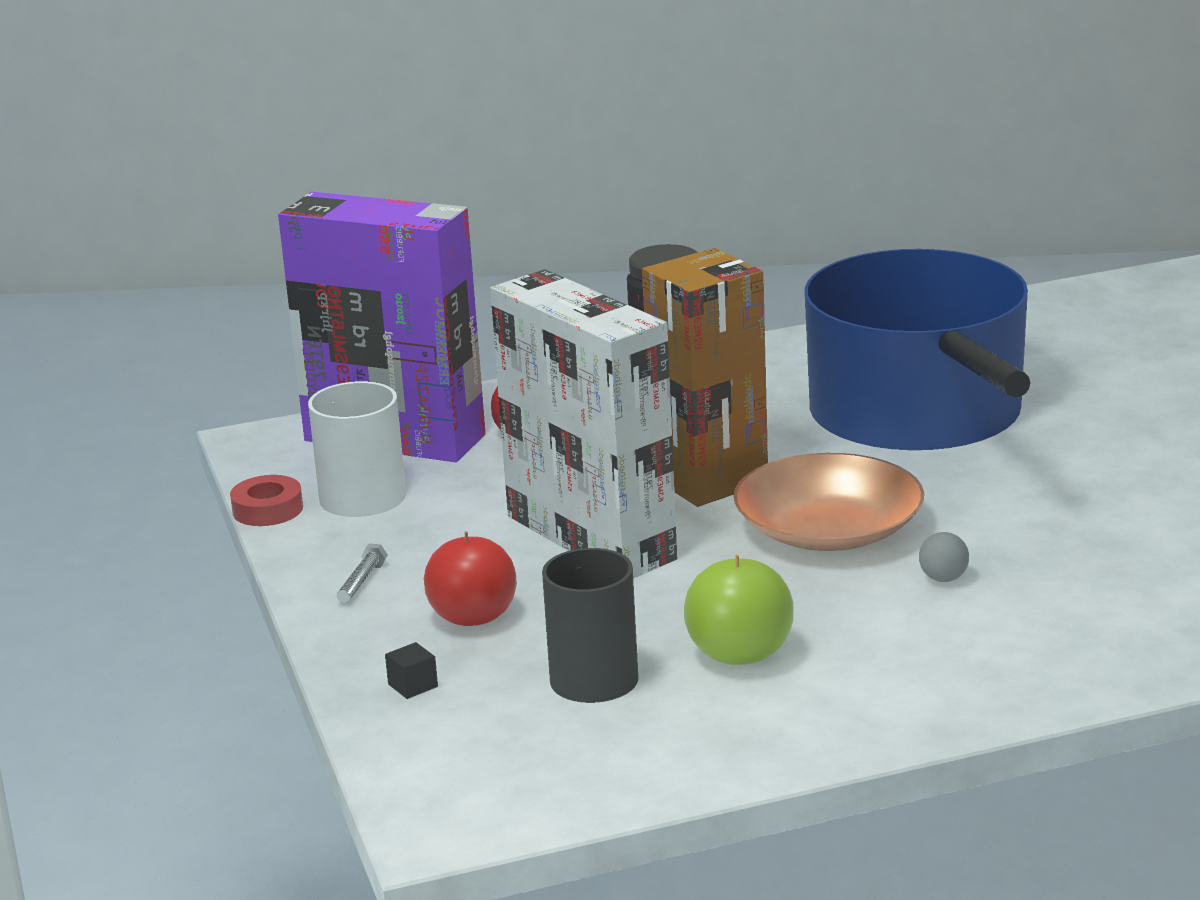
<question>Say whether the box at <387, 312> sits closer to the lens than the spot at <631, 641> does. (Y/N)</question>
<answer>N.</answer>
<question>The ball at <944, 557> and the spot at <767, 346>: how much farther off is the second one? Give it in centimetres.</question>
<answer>47 cm.</answer>
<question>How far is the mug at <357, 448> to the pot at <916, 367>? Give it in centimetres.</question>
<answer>49 cm.</answer>
